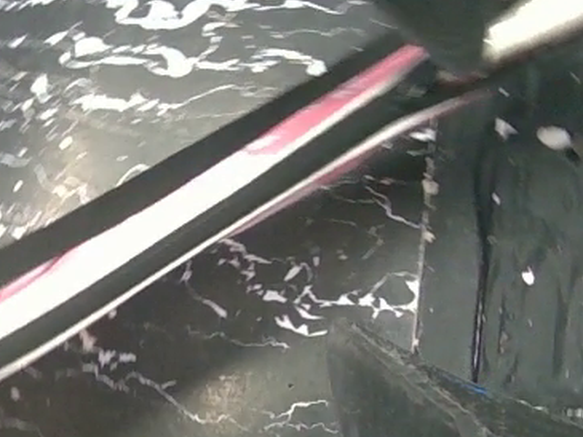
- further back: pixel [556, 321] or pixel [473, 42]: Pixel [556, 321]
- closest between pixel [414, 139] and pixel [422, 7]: Pixel [422, 7]
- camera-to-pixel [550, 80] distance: 19 in
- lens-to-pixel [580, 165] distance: 19 in
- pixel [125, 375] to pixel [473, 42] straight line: 12 in
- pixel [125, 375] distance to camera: 18 in
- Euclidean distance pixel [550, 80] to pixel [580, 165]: 2 in
